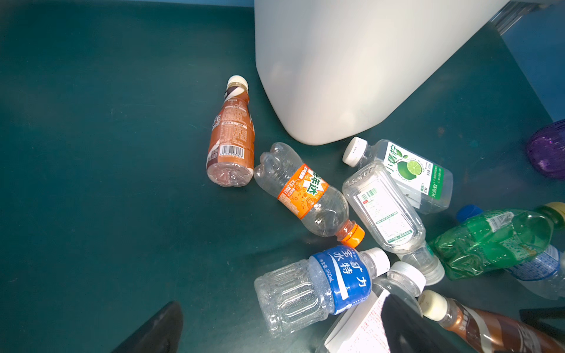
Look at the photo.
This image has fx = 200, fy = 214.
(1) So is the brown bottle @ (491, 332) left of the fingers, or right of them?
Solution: Right.
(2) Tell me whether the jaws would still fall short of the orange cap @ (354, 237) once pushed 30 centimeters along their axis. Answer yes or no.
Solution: No.
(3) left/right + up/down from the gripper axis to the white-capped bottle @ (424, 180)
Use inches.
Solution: 8.5 inches to the right and 1.2 inches down.
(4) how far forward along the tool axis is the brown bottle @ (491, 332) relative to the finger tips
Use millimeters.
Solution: About 70 millimeters.
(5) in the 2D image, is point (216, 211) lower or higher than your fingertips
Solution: Higher.
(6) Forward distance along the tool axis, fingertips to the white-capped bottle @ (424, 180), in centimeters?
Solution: About 19.5 centimeters.
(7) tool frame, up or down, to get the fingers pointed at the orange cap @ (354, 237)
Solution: Down.
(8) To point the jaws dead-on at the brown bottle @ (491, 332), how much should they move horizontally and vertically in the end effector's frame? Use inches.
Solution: 9.9 inches to the right and 6.1 inches down.
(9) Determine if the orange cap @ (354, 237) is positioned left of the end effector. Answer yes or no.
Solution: No.
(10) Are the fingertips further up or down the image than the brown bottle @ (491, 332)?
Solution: Up.
